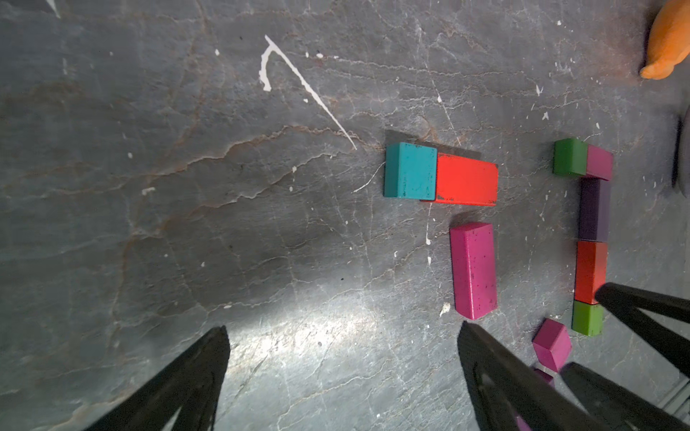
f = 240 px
Could you tell me how far to the left or right the magenta block at 599,163 is from the fingers?
a. right: 263 millimetres
b. left: 263 millimetres
a
Looking down the gripper's axis, how far ahead of the tips is the magenta block at 599,163?
a. 342 millimetres
b. 660 millimetres
c. 177 millimetres
c
Per the end effector's camera, does it need to go up or down to point at the magenta block at 599,163?
a. up
b. down
a
